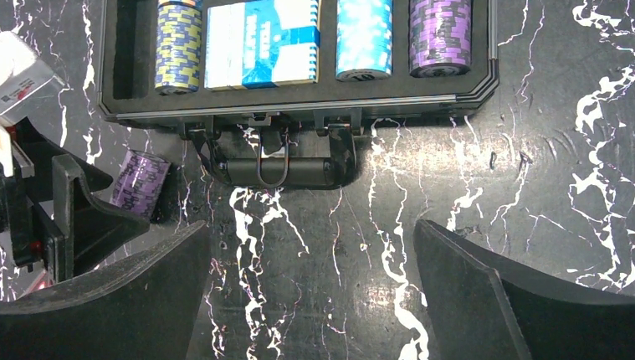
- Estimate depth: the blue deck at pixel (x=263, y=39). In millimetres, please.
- 271 millimetres.
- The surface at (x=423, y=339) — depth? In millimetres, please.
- 284 millimetres.
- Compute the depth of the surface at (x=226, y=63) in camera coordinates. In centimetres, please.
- 27.9 centimetres.
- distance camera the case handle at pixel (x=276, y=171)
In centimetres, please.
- 30.3 centimetres.
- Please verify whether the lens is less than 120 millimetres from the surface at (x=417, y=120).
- Nope.
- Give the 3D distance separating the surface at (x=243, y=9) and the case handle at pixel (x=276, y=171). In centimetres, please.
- 12.8 centimetres.
